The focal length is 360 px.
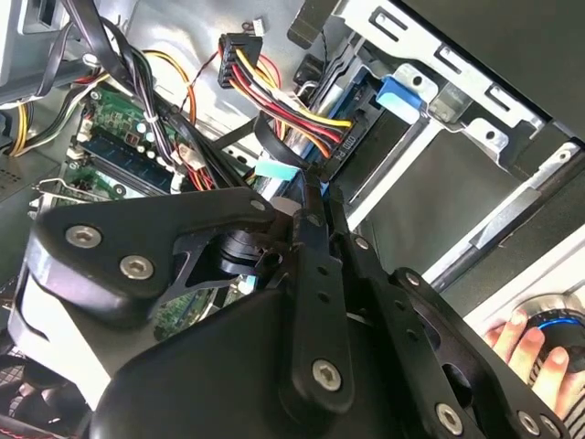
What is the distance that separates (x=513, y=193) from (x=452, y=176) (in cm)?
8.6

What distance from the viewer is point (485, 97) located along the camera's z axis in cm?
12.1

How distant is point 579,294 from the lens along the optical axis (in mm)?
366

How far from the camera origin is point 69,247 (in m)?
0.066

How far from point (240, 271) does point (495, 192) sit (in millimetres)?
131

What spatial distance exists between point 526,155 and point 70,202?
36.1cm

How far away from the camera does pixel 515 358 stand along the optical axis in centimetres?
34.9

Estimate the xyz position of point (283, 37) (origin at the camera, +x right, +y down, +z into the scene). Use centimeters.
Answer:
(-0.5, -13.5, 26.9)

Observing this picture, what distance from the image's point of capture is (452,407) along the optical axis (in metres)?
0.068

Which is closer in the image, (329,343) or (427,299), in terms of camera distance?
(329,343)

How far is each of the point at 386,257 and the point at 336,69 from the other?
0.423 feet

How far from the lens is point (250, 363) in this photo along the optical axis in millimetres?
66

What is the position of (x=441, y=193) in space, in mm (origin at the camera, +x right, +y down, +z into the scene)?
(94, -15, 225)

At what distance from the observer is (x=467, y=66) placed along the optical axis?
0.381 feet

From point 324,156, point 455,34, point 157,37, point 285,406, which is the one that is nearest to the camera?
point 285,406

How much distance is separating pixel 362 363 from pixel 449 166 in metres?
0.189

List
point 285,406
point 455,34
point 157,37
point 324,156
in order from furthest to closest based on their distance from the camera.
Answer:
point 157,37
point 324,156
point 455,34
point 285,406

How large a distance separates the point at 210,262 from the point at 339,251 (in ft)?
0.146

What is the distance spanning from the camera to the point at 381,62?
13.6 cm

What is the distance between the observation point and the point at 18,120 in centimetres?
31.2

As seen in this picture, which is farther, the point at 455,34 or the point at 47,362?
the point at 455,34

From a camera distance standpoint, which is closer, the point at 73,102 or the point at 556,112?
the point at 556,112

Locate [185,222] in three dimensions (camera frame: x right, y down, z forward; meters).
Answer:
(-0.026, 0.001, 0.088)
